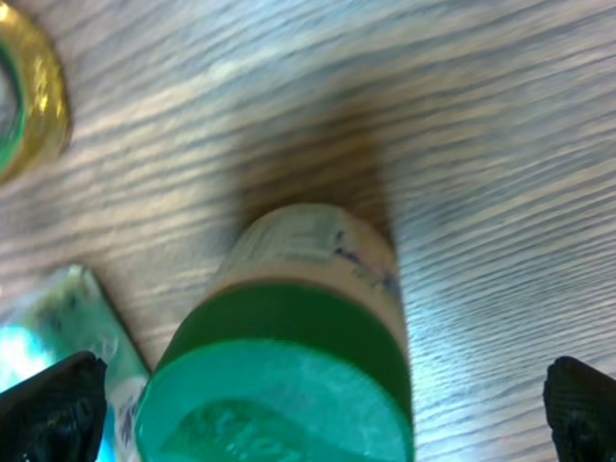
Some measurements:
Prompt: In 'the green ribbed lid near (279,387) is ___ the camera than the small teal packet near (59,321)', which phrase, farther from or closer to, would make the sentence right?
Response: closer to

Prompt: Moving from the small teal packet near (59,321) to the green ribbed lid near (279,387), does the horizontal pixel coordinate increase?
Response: yes

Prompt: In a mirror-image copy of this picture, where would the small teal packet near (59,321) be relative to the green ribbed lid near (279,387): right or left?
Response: right

